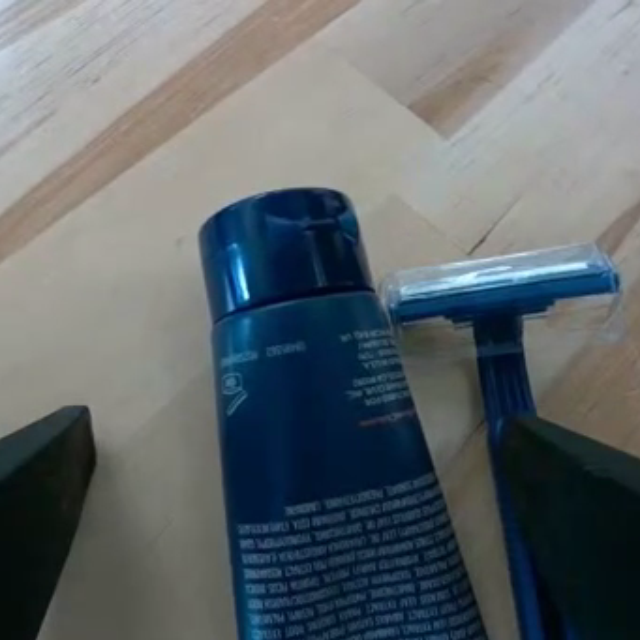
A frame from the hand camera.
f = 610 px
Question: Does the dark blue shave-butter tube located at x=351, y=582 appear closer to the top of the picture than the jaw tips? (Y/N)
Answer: N

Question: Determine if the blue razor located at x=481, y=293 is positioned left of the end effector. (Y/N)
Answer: N

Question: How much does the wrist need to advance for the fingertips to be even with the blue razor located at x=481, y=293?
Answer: 0.008 metres

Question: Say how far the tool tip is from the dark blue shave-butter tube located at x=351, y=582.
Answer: 0.029 metres

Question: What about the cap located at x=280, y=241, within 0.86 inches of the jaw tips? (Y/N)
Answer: N

